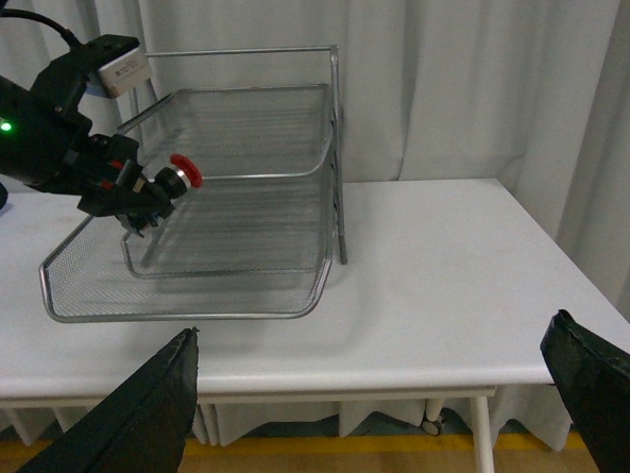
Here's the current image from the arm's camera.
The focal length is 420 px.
[request] If I'm looking through this camera, how far away is the red-capped button at (x=194, y=174)? Use centimeters.
[reply] About 38 centimetres
[request] If I'm looking through this camera, how far away is the surface at (x=18, y=231)? Use centimeters.
[reply] About 69 centimetres
[request] If I'm looking through this camera, how far away is the surface at (x=360, y=52)? Use centimeters.
[reply] About 66 centimetres
[request] If I'm looking through this camera, how far away is the surface at (x=172, y=17)? Use centimeters.
[reply] About 65 centimetres
[request] If I'm looking through this camera, how far away is the surface at (x=591, y=108)? Use centimeters.
[reply] About 63 centimetres
[request] If I'm looking through this camera, how far away is the surface at (x=429, y=460)? Use centimeters.
[reply] About 98 centimetres
